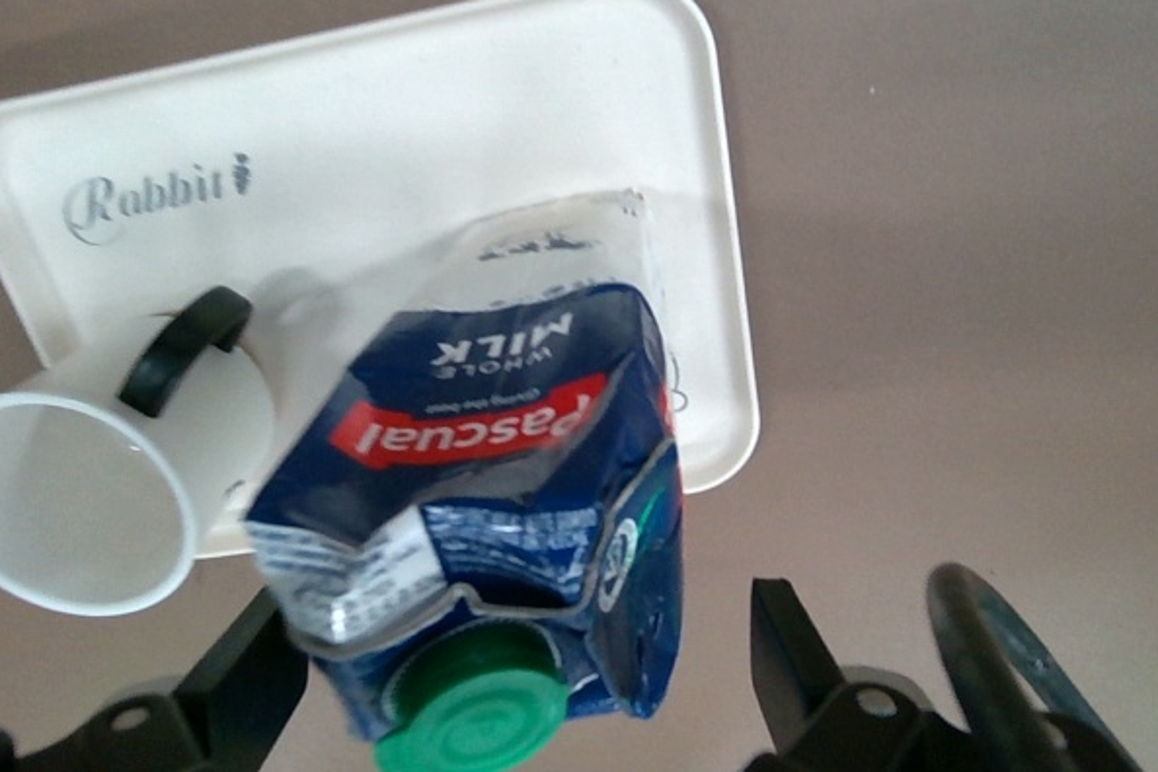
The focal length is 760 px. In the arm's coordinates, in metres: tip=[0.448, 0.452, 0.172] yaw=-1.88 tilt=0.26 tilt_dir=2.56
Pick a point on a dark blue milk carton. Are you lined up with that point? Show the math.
Dark blue milk carton: pixel (503, 503)
Spot straight below the gripper: (577, 310)
Offset right in the picture ≈ 0.003 m
Offset up in the picture ≈ 0.050 m (measured in the arm's xy plane; from this camera angle, the point appears below the landing spot)
Picture right, in the arm's axes = (cos(yaw), sin(yaw)) = (cos(-1.88), sin(-1.88)) = (-0.304, -0.953)
Picture up, in the arm's axes = (-sin(yaw), cos(yaw)) = (0.953, -0.304)
Move = offset right * picture right + offset up * picture up = 0.003 * (-0.304, -0.953) + 0.050 * (0.953, -0.304) = (0.047, -0.018) m
New position = tip + move = (0.448, 0.452) + (0.047, -0.018) = (0.495, 0.434) m
Distance to move = sqrt(0.047^2 + (-0.018)^2) = 0.050 m
Lined up (within 0.02 m)? 0.050 >= 0.02, so no
